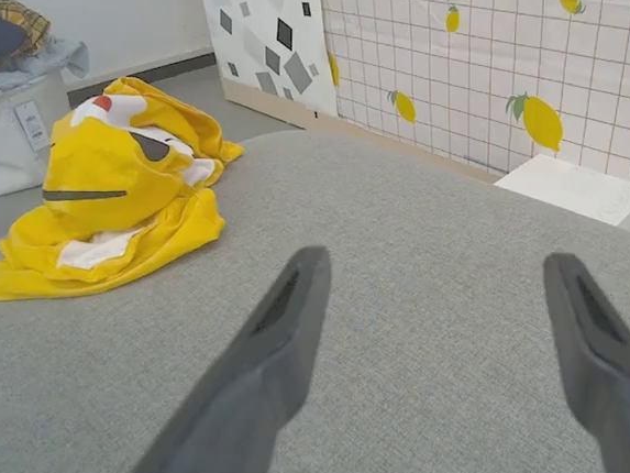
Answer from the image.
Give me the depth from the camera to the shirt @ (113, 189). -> Approx. 39.0 cm.
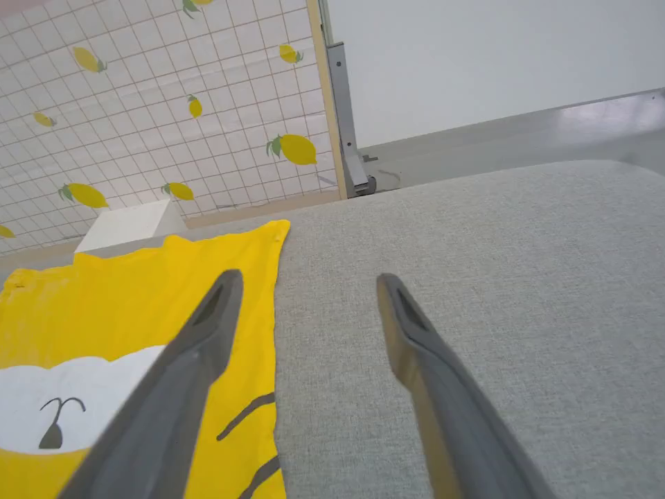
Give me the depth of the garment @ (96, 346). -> Approx. 27.3 cm.
